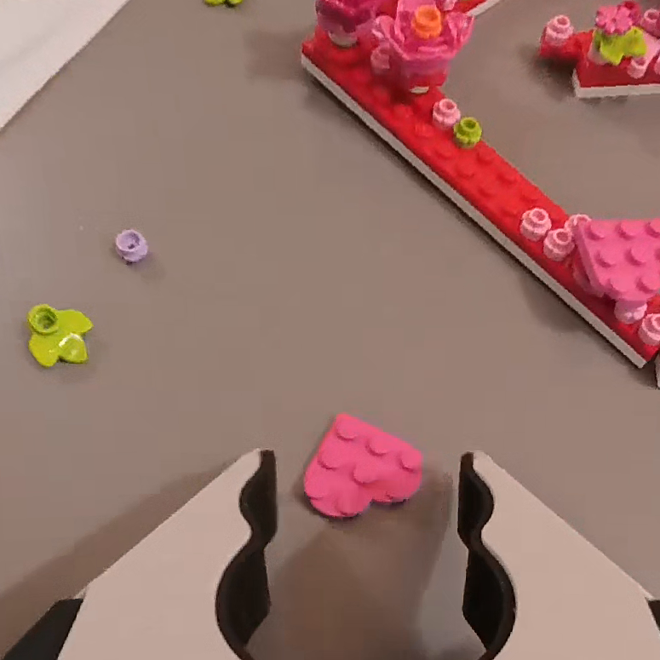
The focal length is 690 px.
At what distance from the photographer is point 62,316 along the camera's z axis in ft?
0.564

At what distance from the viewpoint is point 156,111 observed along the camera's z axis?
218mm

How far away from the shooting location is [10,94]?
0.718 ft

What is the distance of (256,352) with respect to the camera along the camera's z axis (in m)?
0.175
